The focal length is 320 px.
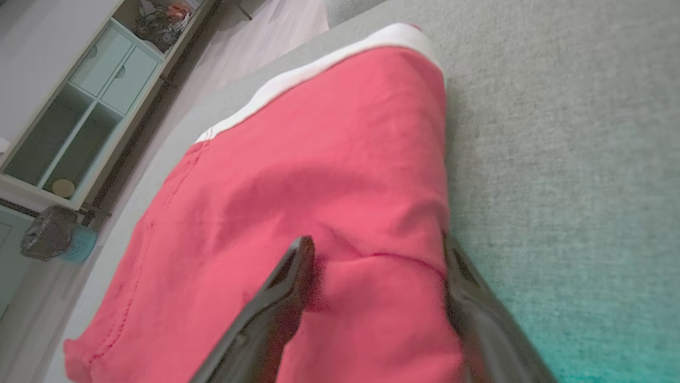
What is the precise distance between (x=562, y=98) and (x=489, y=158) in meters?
0.04

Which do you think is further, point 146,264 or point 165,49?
point 165,49

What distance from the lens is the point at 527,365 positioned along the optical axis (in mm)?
61

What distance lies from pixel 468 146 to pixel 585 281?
0.07 meters

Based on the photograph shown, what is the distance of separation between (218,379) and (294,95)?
12.1cm

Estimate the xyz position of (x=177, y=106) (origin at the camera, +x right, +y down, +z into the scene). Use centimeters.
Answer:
(-96.8, -50.6, 201.4)

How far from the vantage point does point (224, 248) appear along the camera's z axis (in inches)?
5.17

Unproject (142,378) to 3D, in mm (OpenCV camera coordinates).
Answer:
(-73, 70, 125)

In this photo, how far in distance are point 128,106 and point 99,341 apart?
223.4cm

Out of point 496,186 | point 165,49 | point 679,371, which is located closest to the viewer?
point 679,371

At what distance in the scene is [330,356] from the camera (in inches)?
3.62

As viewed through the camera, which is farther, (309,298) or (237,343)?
(309,298)

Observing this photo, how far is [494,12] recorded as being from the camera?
17.9 cm

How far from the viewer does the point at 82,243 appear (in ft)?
5.81

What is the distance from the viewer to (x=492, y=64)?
159 mm

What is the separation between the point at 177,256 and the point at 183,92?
88.25 inches

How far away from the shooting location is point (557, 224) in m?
0.11

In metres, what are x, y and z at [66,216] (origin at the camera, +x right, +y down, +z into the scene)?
(-1.385, 0.128, 1.728)

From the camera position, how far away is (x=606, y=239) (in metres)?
0.10

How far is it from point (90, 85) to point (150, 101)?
0.34 meters

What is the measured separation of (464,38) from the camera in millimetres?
183

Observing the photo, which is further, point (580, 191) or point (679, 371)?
point (580, 191)

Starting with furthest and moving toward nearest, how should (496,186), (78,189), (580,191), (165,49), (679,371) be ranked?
(165,49), (78,189), (496,186), (580,191), (679,371)
